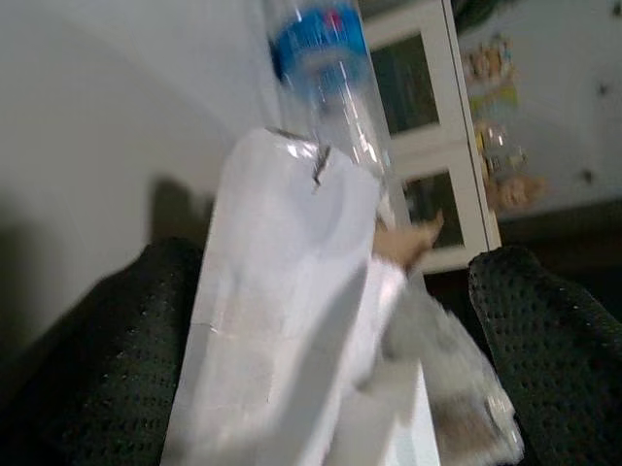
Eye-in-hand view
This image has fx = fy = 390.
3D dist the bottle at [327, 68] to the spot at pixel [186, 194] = 12.5 centimeters
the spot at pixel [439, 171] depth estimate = 103.2 centimeters
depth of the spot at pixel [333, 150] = 10.0 centimeters
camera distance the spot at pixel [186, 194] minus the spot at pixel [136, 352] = 4.6 centimeters
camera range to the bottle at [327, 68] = 20.0 centimeters
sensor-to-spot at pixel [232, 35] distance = 16.7 centimeters
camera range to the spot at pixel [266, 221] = 7.6 centimeters
